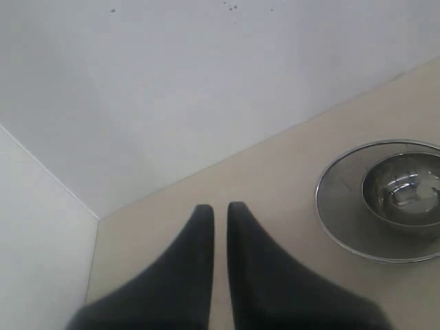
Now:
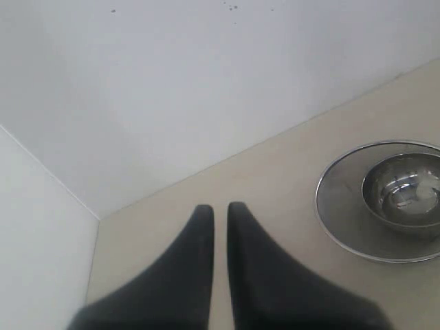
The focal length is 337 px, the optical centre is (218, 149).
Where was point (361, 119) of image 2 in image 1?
[361, 118]
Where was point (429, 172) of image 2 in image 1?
[429, 171]
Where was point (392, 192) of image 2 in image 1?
[393, 191]
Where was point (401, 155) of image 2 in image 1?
[401, 154]
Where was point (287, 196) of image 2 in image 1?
[287, 196]
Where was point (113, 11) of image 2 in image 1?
[113, 11]
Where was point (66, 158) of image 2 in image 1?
[65, 158]
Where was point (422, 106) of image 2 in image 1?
[422, 105]
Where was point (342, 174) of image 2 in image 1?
[341, 174]
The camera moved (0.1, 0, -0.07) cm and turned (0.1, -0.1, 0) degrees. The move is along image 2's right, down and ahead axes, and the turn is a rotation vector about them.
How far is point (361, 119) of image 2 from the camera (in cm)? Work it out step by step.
In image 1: (361, 118)
Lens distortion: small
With the camera's turn undone = (361, 118) rotated by (-0.1, 0.1, 0) degrees = (362, 119)
Parallax in x = 362 - 361 = 1 px, too small to triangulate
Depth ≈ 69.0 cm
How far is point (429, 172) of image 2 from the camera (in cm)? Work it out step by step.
In image 1: (429, 171)
Lens distortion: small
With the camera's turn undone = (429, 171) rotated by (-0.1, 0.1, 0) degrees = (430, 172)
Parallax in x = 430 - 429 = 1 px, too small to triangulate
Depth ≈ 48.4 cm
